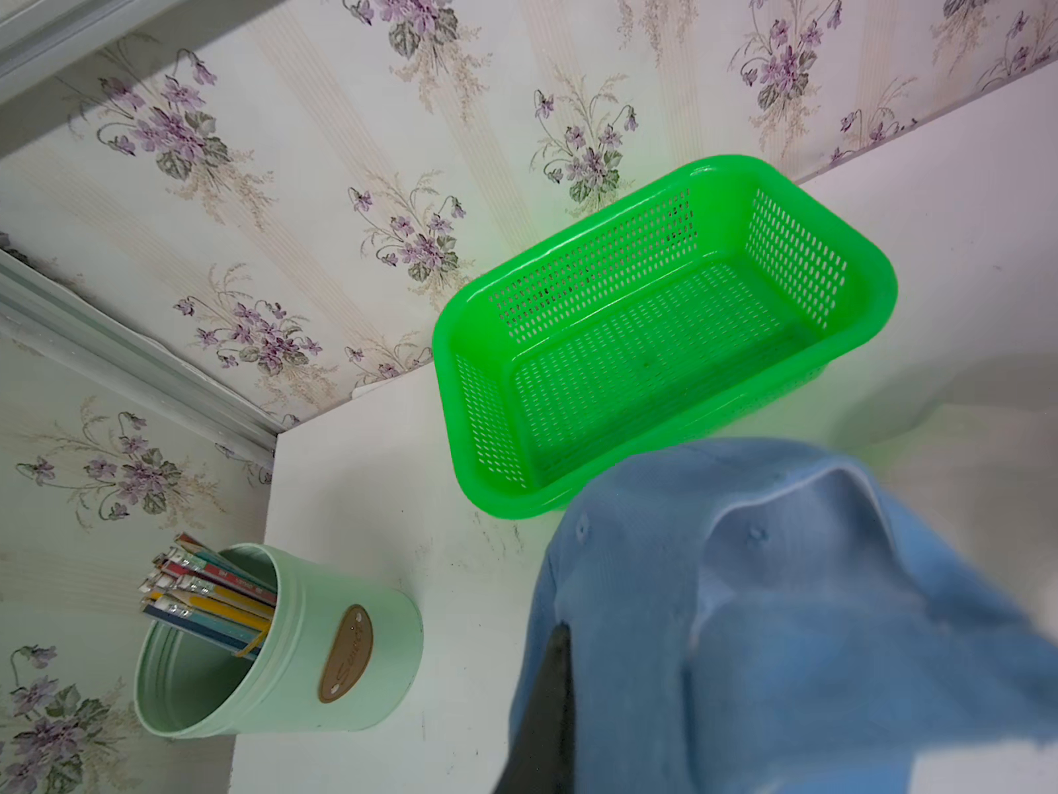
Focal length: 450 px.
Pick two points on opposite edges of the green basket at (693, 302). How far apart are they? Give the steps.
Actual size ≈ 37.2 cm
Opposite edges: (448, 429), (843, 223)
Apparent size = sqrt((843 - 448)^2 + (429 - 223)^2) = 445 px
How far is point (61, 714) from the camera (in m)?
0.346
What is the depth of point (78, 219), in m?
0.407
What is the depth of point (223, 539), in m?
0.522
